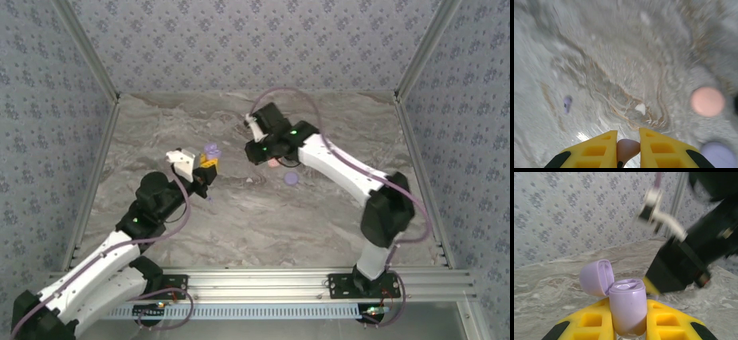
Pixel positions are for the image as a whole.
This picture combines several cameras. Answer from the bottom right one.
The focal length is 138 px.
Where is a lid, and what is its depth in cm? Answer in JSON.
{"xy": [596, 276], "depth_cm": 6.9}
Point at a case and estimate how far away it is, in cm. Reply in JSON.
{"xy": [626, 294], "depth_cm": 6.6}
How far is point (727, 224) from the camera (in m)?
0.151
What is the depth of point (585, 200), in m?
0.541
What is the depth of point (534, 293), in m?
0.408
